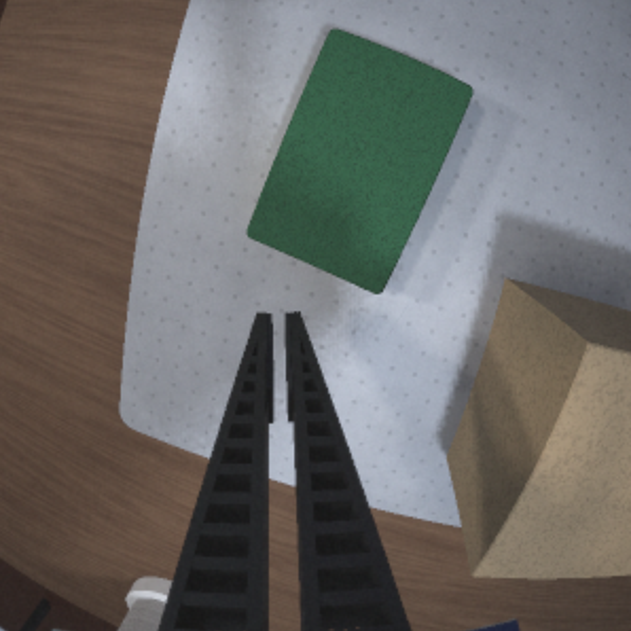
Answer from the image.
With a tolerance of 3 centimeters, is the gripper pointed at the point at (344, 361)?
no
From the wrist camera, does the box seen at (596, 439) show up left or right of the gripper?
Pretty sure it's right.
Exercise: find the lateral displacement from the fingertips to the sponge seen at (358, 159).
3.6 centimeters to the right or so.
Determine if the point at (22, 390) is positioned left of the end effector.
yes
